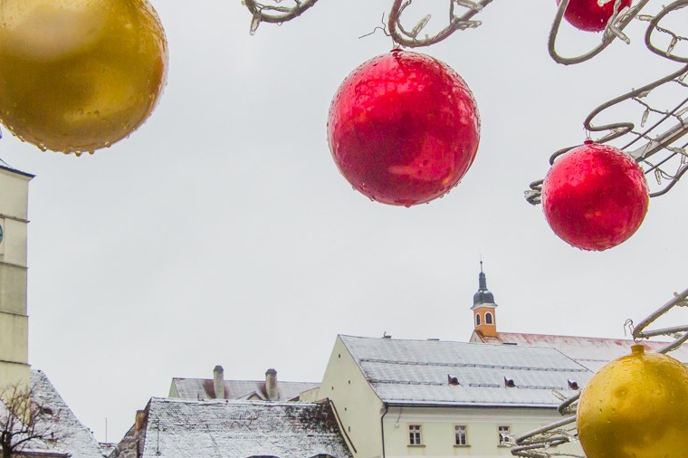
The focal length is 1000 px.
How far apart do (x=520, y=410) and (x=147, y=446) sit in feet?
53.1

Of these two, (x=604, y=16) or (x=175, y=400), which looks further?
(x=175, y=400)

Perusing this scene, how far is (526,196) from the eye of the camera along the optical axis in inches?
124

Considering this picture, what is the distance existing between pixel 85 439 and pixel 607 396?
48.2 meters

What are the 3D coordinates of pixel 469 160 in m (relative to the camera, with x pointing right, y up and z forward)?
(0.26, 0.14, 2.11)

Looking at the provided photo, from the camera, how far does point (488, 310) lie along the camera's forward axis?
2779 inches

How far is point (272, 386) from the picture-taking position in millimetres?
61278

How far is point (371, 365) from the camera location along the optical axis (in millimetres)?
43540

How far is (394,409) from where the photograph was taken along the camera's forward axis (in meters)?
41.9

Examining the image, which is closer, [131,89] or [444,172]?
[131,89]

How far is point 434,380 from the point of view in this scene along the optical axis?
44.0m

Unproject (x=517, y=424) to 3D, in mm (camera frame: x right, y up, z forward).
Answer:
(7589, -8546, 43873)

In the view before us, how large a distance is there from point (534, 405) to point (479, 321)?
26.9m

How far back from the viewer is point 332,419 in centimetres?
4516

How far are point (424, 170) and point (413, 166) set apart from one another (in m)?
0.03

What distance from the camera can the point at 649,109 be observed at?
9.63ft

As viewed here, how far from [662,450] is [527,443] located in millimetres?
1164

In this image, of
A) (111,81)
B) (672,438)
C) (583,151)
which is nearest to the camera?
(111,81)

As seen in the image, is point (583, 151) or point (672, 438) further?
point (583, 151)

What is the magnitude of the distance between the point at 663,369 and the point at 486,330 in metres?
63.2

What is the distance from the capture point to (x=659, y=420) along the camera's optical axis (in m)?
2.04

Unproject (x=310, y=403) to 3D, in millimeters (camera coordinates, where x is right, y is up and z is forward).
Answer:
(-1514, -7961, 45722)

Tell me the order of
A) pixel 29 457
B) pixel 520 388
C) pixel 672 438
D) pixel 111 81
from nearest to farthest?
1. pixel 111 81
2. pixel 672 438
3. pixel 29 457
4. pixel 520 388
